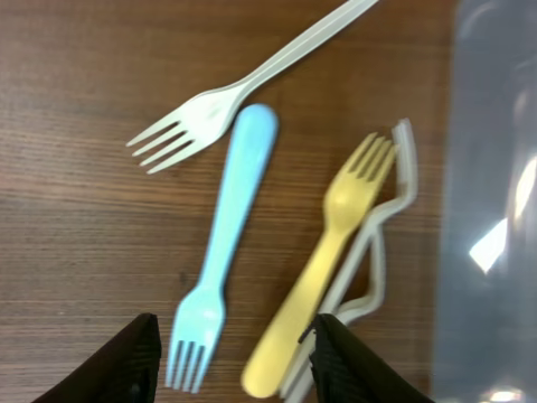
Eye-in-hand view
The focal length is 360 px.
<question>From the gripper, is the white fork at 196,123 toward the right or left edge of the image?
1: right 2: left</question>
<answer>2</answer>
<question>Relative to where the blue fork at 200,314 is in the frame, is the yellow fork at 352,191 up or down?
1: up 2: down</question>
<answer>1</answer>
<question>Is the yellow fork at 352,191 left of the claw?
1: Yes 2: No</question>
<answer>2</answer>
